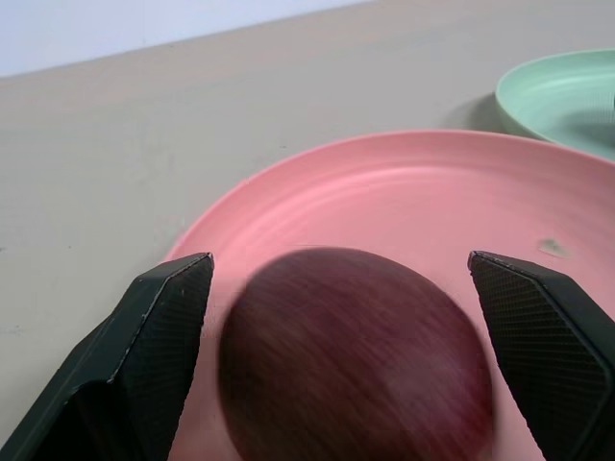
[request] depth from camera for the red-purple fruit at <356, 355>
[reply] around 7.3 cm
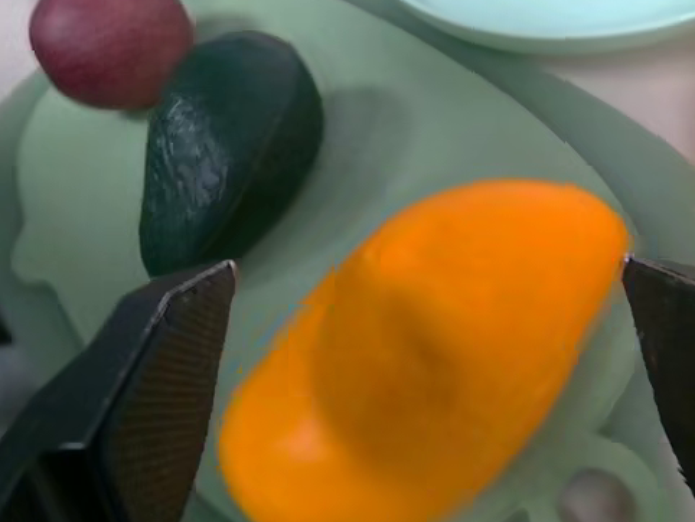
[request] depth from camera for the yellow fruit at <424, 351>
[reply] around 11.1 cm
